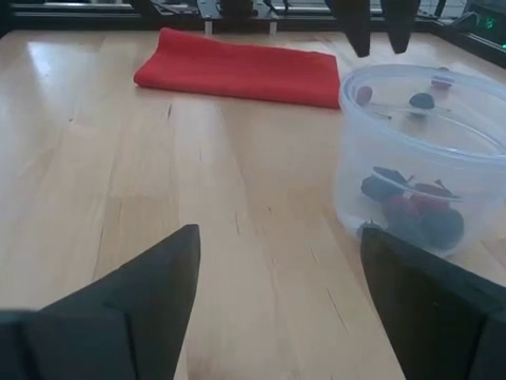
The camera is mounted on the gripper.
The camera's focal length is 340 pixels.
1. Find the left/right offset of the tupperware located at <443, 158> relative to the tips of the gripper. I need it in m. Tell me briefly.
About 0.07 m to the right, I think.
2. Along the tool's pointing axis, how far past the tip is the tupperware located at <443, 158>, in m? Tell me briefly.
Approximately 0.05 m.
